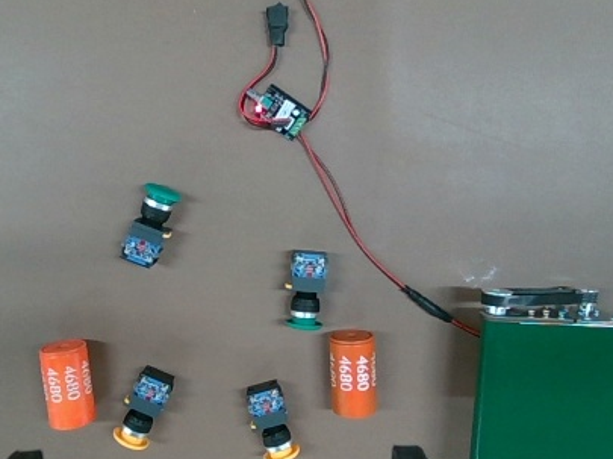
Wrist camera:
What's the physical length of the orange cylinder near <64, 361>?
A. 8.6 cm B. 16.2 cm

A

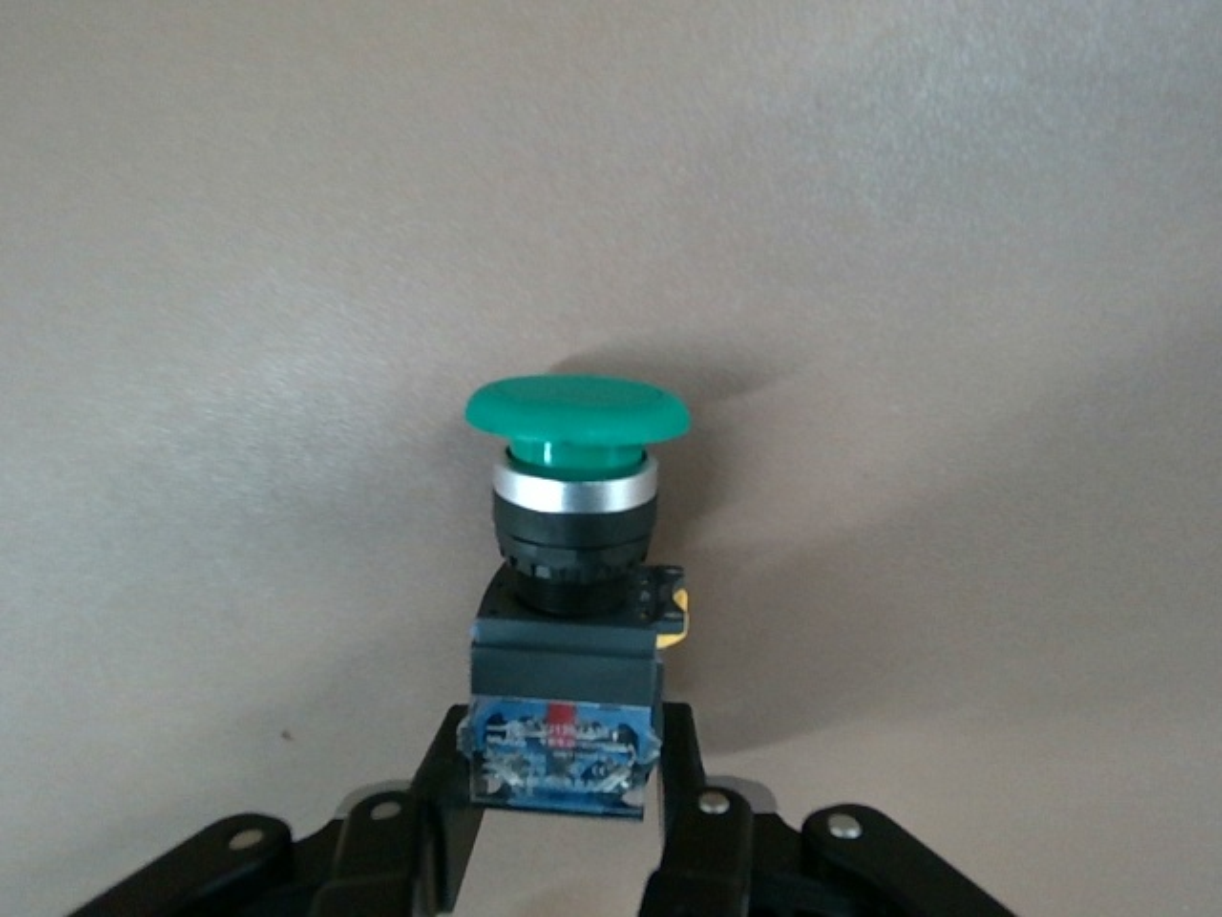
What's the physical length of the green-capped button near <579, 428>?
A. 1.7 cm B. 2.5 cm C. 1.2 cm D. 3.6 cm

D

